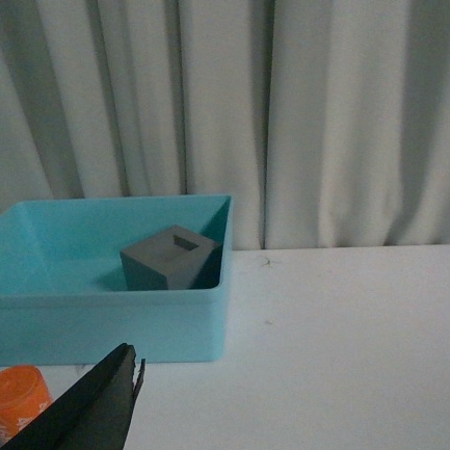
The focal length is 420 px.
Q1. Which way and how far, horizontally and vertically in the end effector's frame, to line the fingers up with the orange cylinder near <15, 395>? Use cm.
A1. Left by 19.1 centimeters, then down by 18.3 centimeters.

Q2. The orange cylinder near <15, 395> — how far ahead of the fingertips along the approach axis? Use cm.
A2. 14.3 centimeters.

